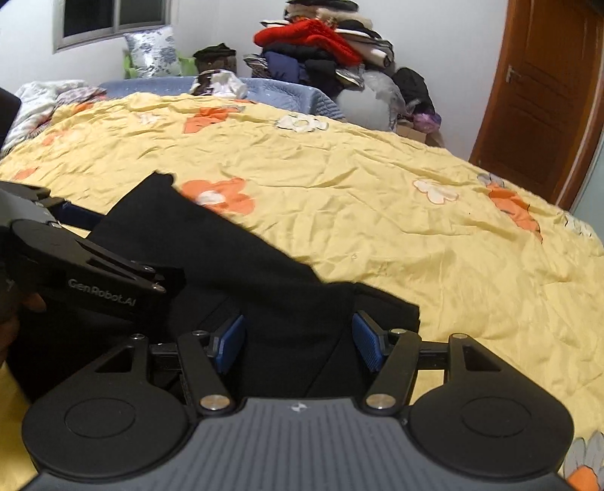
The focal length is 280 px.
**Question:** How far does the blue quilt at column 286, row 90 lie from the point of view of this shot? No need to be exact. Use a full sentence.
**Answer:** The blue quilt at column 286, row 90 has a depth from the camera of 81 cm.

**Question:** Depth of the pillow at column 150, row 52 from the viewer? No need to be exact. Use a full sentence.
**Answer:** The distance between the lens and the pillow at column 150, row 52 is 153 cm.

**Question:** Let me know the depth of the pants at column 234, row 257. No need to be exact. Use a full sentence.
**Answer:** The z-distance from the camera to the pants at column 234, row 257 is 19 cm.

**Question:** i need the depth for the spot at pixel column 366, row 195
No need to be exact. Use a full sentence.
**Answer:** The depth of the spot at pixel column 366, row 195 is 31 cm.

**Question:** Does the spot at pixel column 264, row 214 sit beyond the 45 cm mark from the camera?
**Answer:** No

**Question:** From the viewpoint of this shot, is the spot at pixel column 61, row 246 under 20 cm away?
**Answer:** Yes

